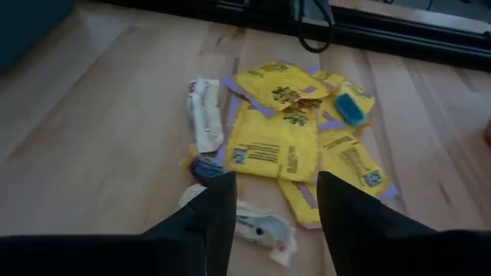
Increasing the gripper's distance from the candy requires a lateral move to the left.
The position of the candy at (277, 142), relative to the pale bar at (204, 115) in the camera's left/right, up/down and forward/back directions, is 2.2 inches right, 0.8 inches down and 0.1 inches back.
